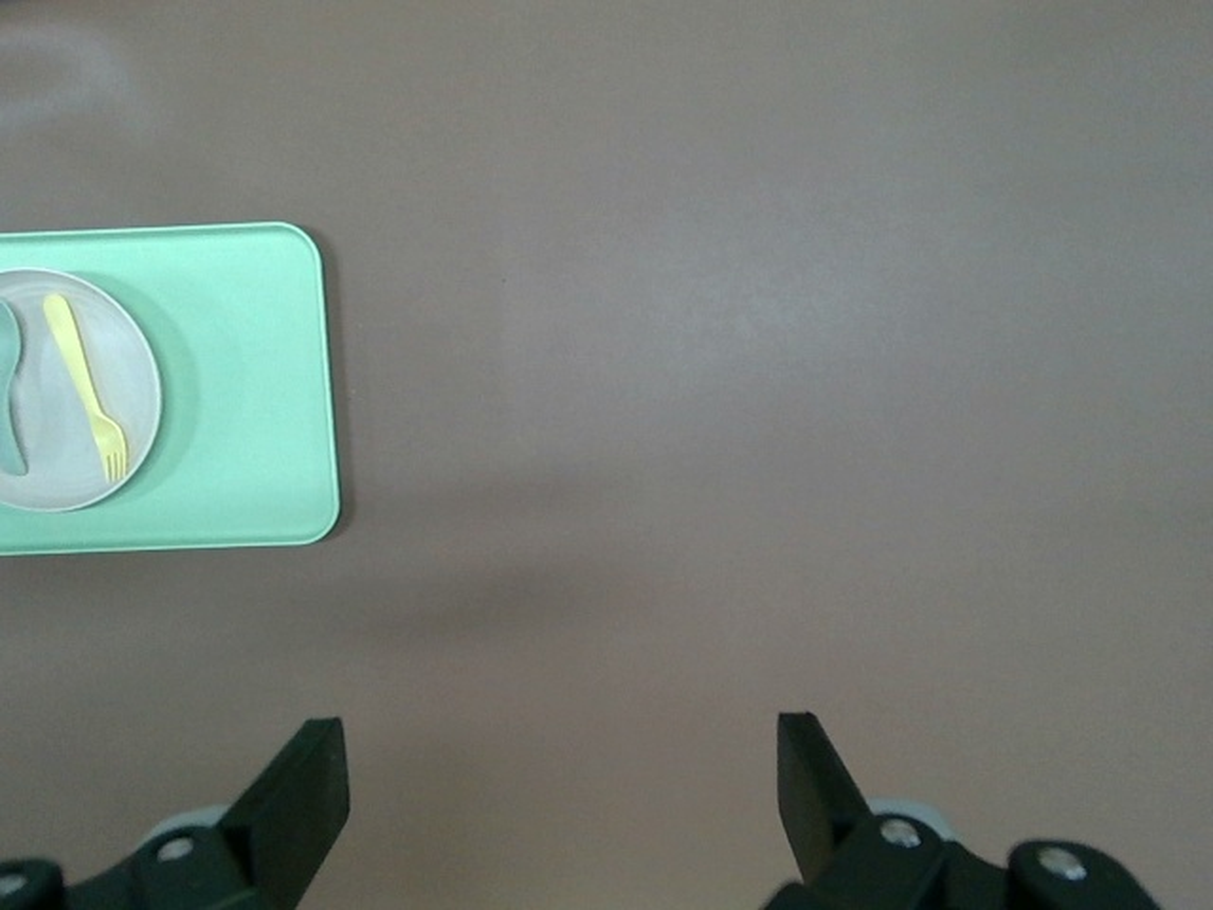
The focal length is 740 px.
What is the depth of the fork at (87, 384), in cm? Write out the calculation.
True size ≈ 15.7 cm
Edges: (54, 295), (122, 476)
Size in the image = sqrt((122 - 54)^2 + (476 - 295)^2) = 193 px
Depth = focal length * true size / size in the image = 740 * 15.7 / 193 = 60.2 cm
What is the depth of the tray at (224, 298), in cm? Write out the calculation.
True size ≈ 26.7 cm
Edges: (159, 229), (170, 547)
Size in the image = sqrt((170 - 159)^2 + (547 - 229)^2) = 318 px
Depth = focal length * true size / size in the image = 740 * 26.7 / 318 = 62.1 cm
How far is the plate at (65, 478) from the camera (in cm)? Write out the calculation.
True size ≈ 18.9 cm
Edges: (80, 279), (80, 507)
Size in the image = 507 - 279 = 228 px
Depth = focal length * true size / size in the image = 740 * 18.9 / 228 = 61.3 cm
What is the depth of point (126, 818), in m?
0.654
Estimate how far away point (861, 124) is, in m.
0.589
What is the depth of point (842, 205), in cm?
59.6
